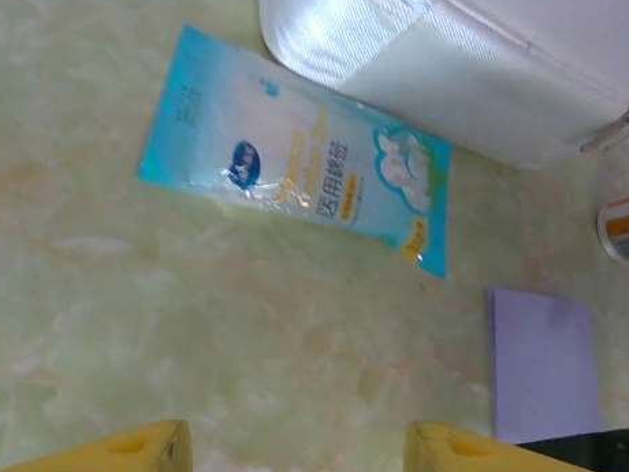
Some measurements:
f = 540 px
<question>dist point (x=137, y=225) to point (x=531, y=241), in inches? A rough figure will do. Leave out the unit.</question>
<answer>11</answer>
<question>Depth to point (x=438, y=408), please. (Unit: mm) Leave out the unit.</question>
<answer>304</answer>
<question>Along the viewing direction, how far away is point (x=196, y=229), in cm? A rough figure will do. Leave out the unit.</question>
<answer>25</answer>
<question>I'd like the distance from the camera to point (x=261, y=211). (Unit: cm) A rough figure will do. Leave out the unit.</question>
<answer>27</answer>
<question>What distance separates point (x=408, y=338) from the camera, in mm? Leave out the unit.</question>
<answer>305</answer>
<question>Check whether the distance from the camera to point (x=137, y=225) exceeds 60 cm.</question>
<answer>no</answer>
